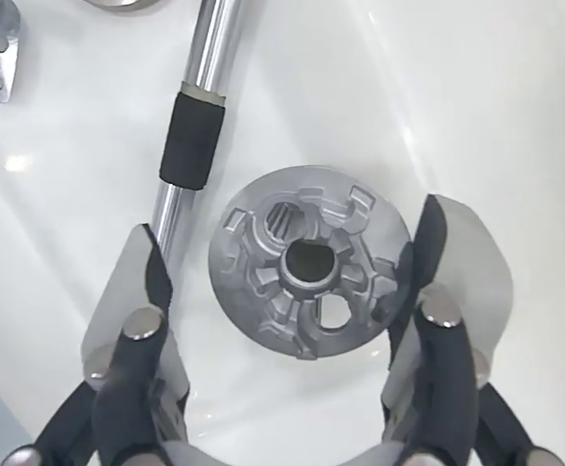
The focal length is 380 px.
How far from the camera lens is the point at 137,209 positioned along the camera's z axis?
6.85 inches

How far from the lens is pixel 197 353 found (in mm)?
194

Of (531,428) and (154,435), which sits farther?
(531,428)

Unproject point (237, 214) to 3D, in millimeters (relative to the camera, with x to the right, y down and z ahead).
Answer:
(-14, -4, 123)

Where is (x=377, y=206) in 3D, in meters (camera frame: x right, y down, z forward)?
(0.028, -0.006, 0.112)

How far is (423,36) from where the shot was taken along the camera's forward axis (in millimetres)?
138

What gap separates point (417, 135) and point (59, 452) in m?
0.14

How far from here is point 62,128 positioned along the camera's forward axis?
0.17 meters

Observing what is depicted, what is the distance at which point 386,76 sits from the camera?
0.476 ft

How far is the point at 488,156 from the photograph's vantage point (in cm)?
14.9

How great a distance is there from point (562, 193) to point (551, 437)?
0.12m

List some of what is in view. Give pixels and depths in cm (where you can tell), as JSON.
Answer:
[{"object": "chrome rod", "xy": [217, 14], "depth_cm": 13.0}, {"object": "cast disc", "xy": [309, 272], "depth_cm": 12.2}, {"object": "clear tray", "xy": [520, 21]}]

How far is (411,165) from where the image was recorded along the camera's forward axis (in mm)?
155

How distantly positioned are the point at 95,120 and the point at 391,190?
5.06 inches

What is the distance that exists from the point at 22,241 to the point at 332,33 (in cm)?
16.6

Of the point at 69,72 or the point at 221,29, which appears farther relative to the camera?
the point at 69,72

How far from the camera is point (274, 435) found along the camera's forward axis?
0.668ft
